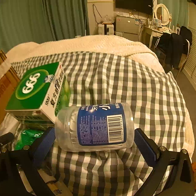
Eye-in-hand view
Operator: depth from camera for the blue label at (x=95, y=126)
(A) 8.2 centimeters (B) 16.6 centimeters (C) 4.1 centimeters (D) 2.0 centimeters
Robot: A
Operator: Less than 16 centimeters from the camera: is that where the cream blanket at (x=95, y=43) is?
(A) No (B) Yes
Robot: A
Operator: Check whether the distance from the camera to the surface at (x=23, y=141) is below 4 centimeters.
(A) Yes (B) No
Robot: B
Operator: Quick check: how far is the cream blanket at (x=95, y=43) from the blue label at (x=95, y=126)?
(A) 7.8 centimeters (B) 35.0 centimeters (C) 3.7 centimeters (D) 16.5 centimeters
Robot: B
